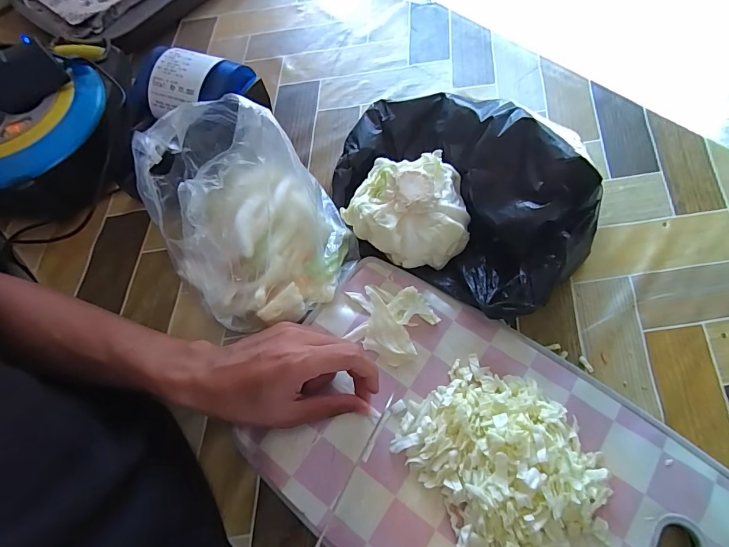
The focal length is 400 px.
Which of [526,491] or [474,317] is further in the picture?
[474,317]

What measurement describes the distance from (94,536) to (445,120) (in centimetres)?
41.2

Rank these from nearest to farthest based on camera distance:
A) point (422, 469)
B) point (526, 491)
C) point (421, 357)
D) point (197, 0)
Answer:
point (526, 491) < point (422, 469) < point (421, 357) < point (197, 0)

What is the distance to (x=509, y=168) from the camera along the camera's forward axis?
1.123 ft

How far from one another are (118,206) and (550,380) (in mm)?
466

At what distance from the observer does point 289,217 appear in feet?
1.226

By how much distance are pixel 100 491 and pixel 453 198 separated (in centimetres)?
33.6

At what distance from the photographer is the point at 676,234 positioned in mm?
393

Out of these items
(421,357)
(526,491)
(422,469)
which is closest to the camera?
(526,491)

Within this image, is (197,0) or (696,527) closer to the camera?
(696,527)

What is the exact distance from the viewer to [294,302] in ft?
1.139

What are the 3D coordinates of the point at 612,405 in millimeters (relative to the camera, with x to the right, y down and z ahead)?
(196, 104, 319)

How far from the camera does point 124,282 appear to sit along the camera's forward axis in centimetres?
41.1

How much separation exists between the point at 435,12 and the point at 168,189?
1.435 ft

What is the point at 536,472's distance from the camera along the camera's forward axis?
11.04 inches

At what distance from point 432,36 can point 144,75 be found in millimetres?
361

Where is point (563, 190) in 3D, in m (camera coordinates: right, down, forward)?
(0.158, -0.066, 0.321)

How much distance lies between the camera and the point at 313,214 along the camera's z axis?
379mm

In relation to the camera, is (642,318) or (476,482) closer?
(476,482)

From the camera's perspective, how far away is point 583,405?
0.320 m

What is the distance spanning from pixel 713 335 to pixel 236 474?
1.384ft

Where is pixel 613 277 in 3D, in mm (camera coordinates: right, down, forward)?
(234, 4, 379)

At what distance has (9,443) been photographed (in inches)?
7.57
